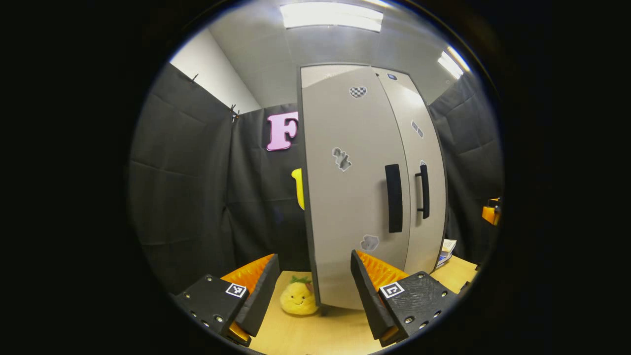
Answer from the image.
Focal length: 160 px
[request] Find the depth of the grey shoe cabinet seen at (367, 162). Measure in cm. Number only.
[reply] 41.0
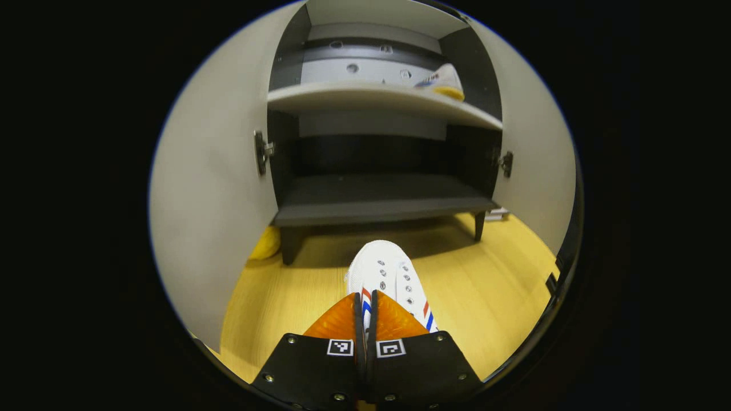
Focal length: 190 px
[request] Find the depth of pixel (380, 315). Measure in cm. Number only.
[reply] 9.9
